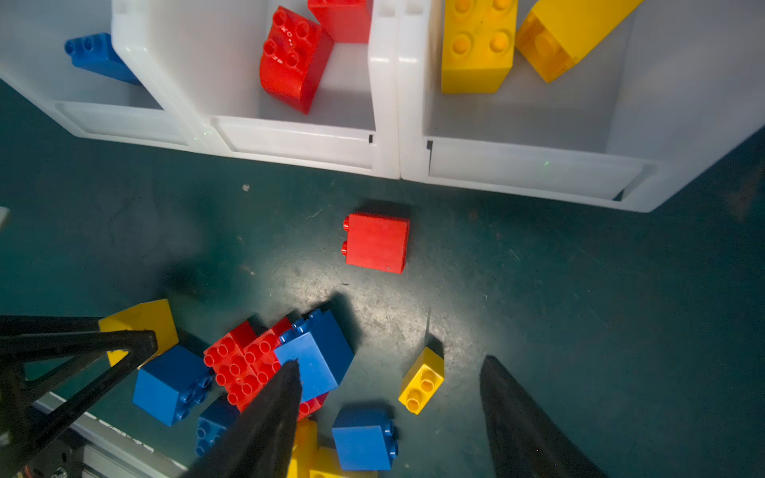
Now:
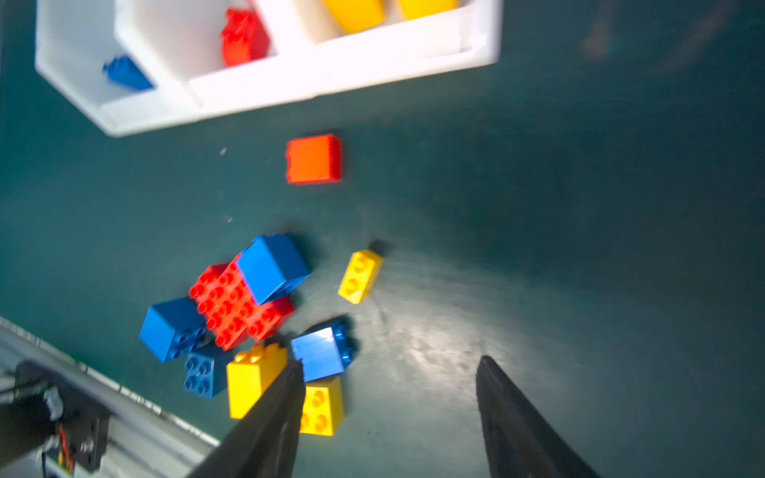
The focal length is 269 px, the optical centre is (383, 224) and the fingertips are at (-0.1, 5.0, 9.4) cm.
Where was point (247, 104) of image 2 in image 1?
[299, 162]
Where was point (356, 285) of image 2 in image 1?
[420, 396]
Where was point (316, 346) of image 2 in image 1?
[359, 438]
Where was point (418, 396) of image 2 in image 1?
out of view
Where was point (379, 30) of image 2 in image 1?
[518, 147]
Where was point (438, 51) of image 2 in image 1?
[585, 190]
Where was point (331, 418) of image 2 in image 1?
out of view
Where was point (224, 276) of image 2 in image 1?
[249, 350]
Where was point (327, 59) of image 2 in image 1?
[436, 156]
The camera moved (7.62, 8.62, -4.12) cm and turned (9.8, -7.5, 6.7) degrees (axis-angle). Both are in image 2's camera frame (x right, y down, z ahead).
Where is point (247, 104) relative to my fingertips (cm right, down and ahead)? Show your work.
In image 1: (299, 162)
Lens distortion: small
With the camera's turn undone = (299, 162) rotated by (-9.8, 7.5, -6.7) degrees = (334, 218)
Parallax in y = 218 - 104 = 114 px
Pixels from centre = 218 - 224 = -6 px
Depth = (focal length * move down - pixels from centre * move ahead) / parallax = (269 * 8.62 - (-6) * (-4.12)) / 114 = (2318.78 - 24.72) / 114 = 2294.06 / 114 = 20.1 cm
Right of the camera: about -10.1 cm
Down from the camera: about -8.4 cm
Offset = (right, down, depth) - fingertips = (-10.1, -8.4, 20.1) - (-0.1, 5.0, 9.4) = (-10.0, -13.4, 10.7) cm
Between the fingers? no
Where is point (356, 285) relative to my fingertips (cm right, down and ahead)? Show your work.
In image 1: (420, 396)
Lens distortion: small
With the camera's turn undone = (420, 396) rotated by (-9.8, 7.5, -6.7) degrees = (492, 468)
Parallax in y = 468 - 285 = 183 px
Pixels from centre = 468 - 224 = 244 px
Depth = (focal length * move down - pixels from centre * move ahead) / parallax = (269 * 8.62 - 244 * (-4.12)) / 183 = (2318.78 - (-1005.28)) / 183 = 3324.06 / 183 = 18.2 cm
Right of the camera: about -1.8 cm
Down from the camera: about 3.9 cm
Offset = (right, down, depth) - fingertips = (-1.8, 3.9, 18.2) - (-0.1, 5.0, 9.4) = (-1.7, -1.1, 8.8) cm
Between the fingers? no
